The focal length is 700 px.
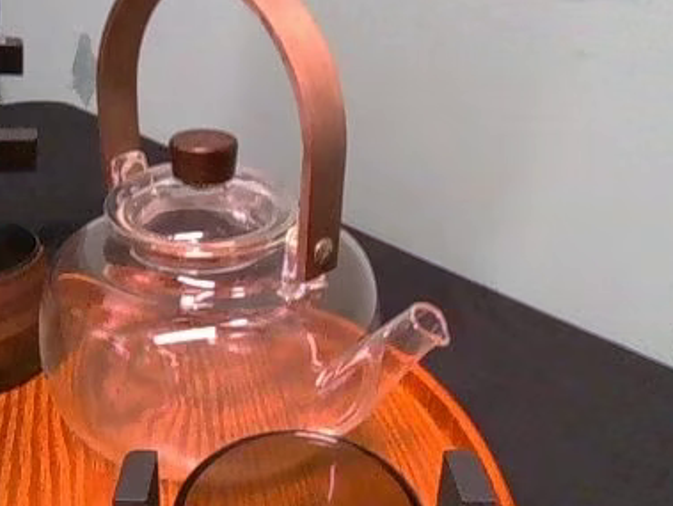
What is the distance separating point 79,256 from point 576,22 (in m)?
0.274

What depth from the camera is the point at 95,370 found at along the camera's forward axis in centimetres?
25.6

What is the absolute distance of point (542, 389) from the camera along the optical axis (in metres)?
0.346

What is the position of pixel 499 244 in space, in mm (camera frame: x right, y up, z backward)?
(99, 5, -439)

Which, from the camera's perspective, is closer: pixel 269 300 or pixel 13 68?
pixel 269 300

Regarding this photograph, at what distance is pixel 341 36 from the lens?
0.487 meters

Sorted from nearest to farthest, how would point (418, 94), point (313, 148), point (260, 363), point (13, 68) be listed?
point (313, 148) → point (260, 363) → point (13, 68) → point (418, 94)

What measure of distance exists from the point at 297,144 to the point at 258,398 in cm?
32.7

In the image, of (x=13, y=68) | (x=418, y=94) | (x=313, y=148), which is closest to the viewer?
(x=313, y=148)

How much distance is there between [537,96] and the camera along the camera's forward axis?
0.398m

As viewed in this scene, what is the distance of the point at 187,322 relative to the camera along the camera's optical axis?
0.247 metres

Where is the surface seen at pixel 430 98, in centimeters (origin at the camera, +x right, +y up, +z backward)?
(5.8, 9.7, -44.8)

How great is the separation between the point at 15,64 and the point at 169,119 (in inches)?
12.49

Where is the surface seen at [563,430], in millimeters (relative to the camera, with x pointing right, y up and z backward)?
(100, -79, -318)

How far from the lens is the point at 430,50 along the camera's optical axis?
439 mm

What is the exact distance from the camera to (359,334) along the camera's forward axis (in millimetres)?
264

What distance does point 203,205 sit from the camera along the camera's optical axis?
269 mm

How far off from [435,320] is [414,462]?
85 mm

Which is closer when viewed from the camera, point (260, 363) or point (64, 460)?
point (260, 363)

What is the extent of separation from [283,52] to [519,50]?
0.219m

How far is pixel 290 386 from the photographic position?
24.9 cm

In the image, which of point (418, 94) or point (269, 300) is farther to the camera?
point (418, 94)

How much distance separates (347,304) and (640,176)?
0.191 m
